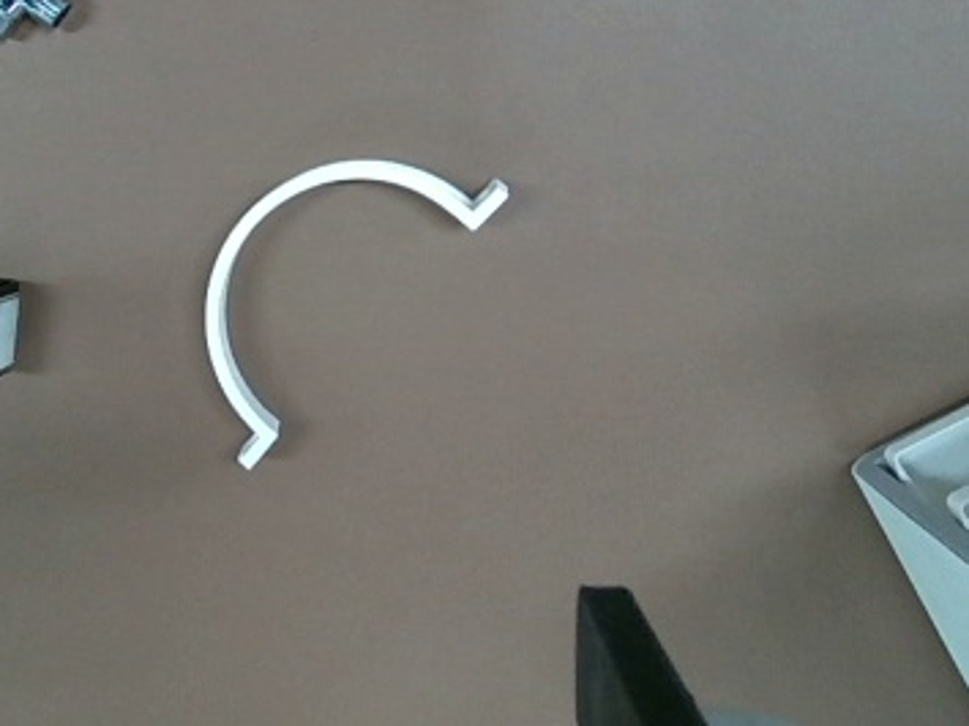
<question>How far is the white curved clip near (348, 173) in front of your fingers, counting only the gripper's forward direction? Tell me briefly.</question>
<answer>The white curved clip near (348, 173) is 38.9 cm ahead.</answer>
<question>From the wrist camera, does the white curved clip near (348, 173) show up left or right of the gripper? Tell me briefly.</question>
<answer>Right, judging by the image.</answer>
